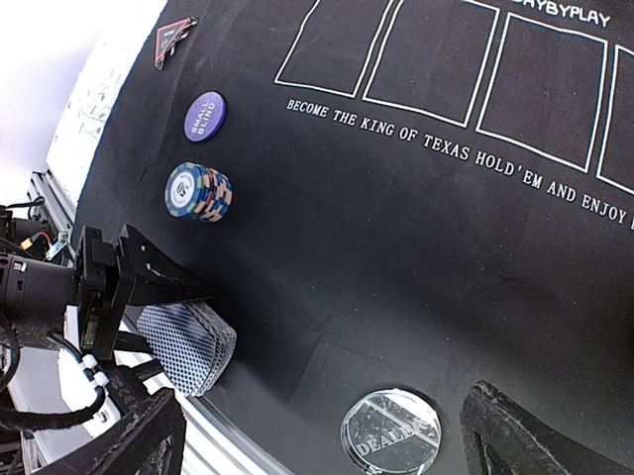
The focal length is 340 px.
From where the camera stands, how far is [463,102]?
179mm

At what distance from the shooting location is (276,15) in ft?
0.830

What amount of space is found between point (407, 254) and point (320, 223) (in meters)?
0.059

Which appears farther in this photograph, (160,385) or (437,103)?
(160,385)

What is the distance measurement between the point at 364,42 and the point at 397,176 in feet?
0.347

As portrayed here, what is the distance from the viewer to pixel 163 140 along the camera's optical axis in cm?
29.6

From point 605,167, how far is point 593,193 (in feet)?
0.058

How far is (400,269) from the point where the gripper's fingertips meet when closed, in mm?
109

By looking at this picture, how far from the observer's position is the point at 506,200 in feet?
0.539

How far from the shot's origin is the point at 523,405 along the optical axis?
0.146m

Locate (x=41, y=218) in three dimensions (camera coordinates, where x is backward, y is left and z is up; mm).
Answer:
(-425, 456, 29)

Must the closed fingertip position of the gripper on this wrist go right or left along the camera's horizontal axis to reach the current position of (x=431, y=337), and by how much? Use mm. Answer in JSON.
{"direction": "right", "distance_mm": 61}

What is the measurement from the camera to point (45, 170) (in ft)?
1.739

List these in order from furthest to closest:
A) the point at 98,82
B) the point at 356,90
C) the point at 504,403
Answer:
the point at 98,82, the point at 356,90, the point at 504,403

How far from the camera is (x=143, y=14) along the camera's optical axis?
1.246ft

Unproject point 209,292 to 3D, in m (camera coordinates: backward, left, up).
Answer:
(-0.237, 0.080, -0.041)

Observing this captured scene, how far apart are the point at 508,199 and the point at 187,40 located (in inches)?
13.54

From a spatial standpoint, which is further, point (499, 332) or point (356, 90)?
point (356, 90)

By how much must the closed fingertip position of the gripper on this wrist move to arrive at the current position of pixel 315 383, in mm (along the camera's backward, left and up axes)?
(-109, 3, -42)

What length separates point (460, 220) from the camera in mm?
175

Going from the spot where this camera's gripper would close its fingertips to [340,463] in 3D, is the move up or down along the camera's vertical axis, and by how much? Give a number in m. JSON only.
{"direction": "down", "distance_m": 0.097}

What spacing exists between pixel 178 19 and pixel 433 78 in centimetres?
31.9

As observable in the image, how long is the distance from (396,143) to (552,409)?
181 millimetres

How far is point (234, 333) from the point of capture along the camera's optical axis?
0.761 ft

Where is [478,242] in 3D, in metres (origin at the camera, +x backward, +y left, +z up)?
(-0.169, -0.087, -0.004)

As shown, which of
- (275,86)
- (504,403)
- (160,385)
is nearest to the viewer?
(504,403)

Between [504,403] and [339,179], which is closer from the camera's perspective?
[504,403]
